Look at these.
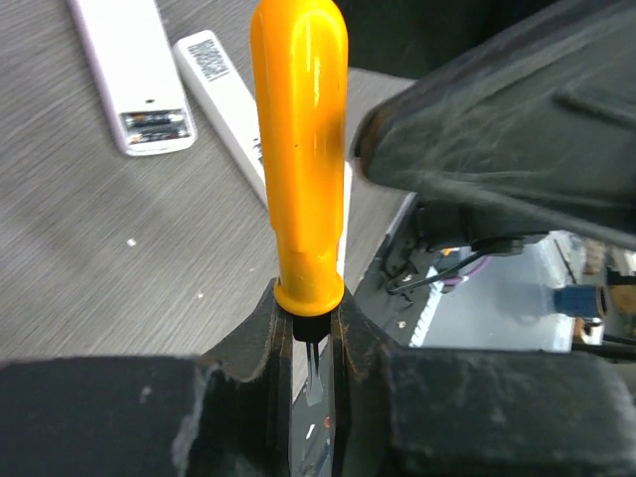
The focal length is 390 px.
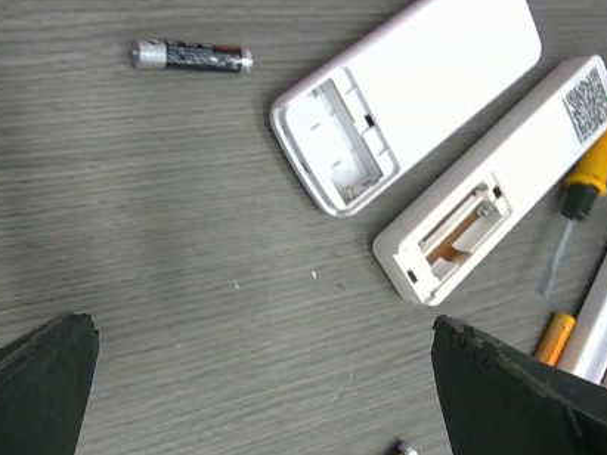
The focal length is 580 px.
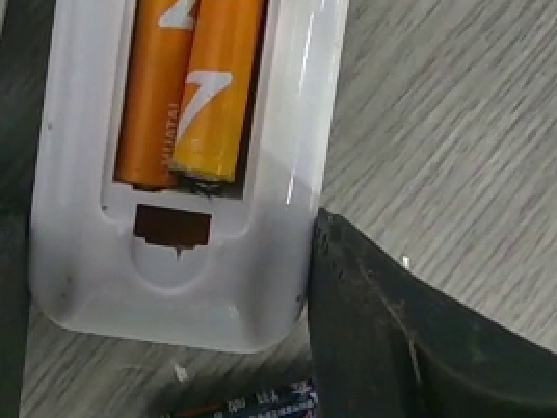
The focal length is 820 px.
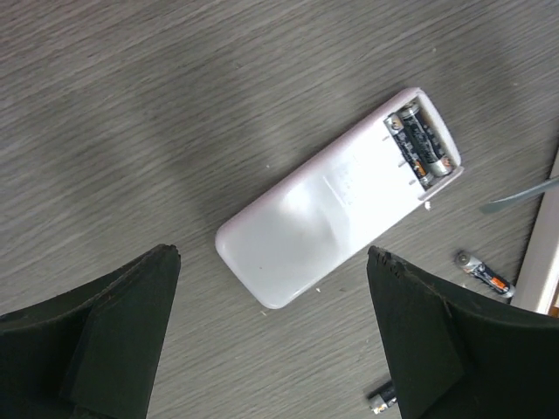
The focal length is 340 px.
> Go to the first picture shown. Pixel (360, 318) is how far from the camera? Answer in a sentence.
Pixel (360, 318) is at a depth of 10.1 cm.
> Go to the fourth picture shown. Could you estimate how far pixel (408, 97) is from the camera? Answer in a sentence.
The camera's distance to pixel (408, 97) comes out to 16.8 cm.
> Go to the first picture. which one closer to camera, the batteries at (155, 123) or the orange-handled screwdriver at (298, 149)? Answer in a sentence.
Between the batteries at (155, 123) and the orange-handled screwdriver at (298, 149), the one that comes first in depth is the orange-handled screwdriver.
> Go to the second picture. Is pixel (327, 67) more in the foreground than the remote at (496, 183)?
Yes.
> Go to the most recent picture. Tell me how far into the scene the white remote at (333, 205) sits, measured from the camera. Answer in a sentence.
The white remote at (333, 205) has a depth from the camera of 18.9 cm.
